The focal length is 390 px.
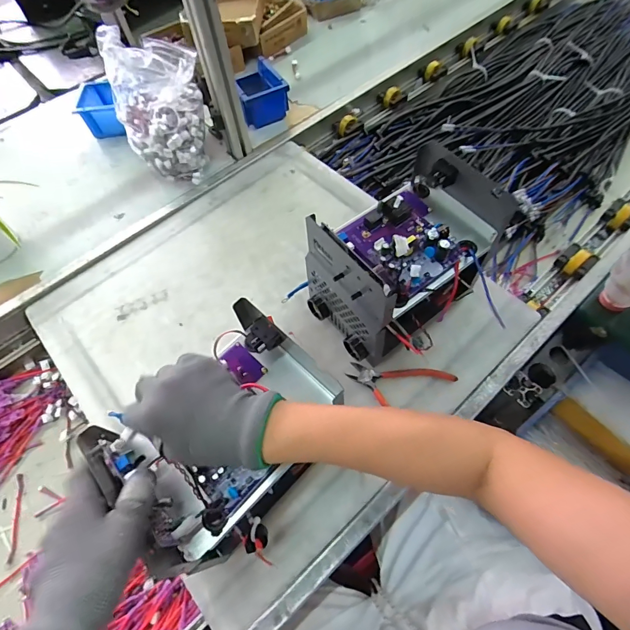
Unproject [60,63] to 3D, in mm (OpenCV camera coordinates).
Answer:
(-670, -662, 1027)

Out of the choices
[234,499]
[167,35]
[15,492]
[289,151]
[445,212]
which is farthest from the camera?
[167,35]

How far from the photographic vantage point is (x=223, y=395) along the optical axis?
1.095 feet

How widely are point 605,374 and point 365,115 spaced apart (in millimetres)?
702

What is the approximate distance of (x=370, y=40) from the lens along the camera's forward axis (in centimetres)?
102.5

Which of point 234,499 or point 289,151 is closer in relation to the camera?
point 234,499

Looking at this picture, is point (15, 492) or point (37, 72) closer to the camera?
point (15, 492)

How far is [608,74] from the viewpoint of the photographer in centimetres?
93.1

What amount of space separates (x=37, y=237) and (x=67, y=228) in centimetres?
5.6

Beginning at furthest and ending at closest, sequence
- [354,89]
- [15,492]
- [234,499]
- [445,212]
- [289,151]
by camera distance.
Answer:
[354,89] → [289,151] → [15,492] → [445,212] → [234,499]

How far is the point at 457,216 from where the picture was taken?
513mm

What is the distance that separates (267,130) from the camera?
0.82 m

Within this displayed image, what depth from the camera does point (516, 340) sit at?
21.99 inches

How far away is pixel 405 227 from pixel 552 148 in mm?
534

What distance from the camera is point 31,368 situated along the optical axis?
2.224 feet

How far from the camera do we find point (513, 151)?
2.662 ft

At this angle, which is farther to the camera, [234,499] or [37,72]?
[37,72]

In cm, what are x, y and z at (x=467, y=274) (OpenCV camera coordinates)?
(22.8, -6.0, 58.0)

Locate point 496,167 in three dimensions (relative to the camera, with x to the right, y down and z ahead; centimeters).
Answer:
(36.9, -30.1, 79.3)

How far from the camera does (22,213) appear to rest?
0.76m

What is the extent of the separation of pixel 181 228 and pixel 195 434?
0.50 meters

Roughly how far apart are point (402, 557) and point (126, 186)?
2.681 ft

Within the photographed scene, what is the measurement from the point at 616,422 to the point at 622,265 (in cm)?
23.8
